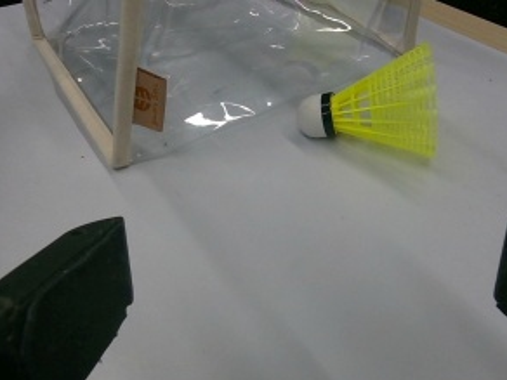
Q: If the camera stays put, does the small orange tag need to go right or left to end up horizontally centred? Return JSON.
A: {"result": "right"}
Q: Which direction must the shuttlecock be moved, horizontally, to be centred in the photograph? Return JSON.
A: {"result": "left"}
